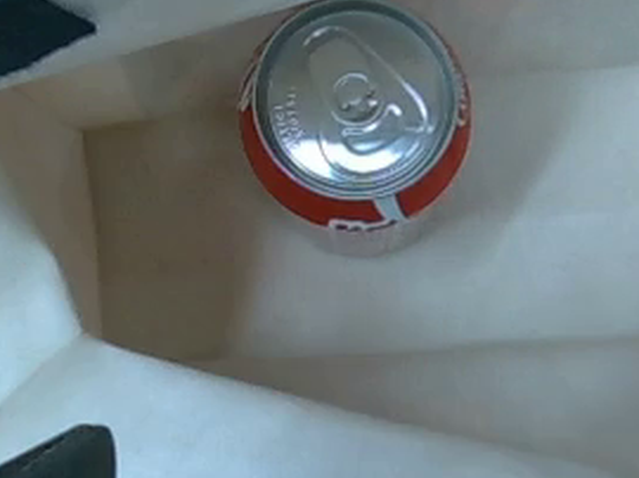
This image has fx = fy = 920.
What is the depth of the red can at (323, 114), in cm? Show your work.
True span ≈ 6.0 cm
Endpoints: (242, 114), (467, 114)
Span in the image = 467 - 242 = 225 px
Distance = focal length * true span / span in the image = 920 * 6.0 / 225 = 24.5 cm
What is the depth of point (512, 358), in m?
0.359
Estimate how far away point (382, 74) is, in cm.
24.7
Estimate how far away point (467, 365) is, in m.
0.358
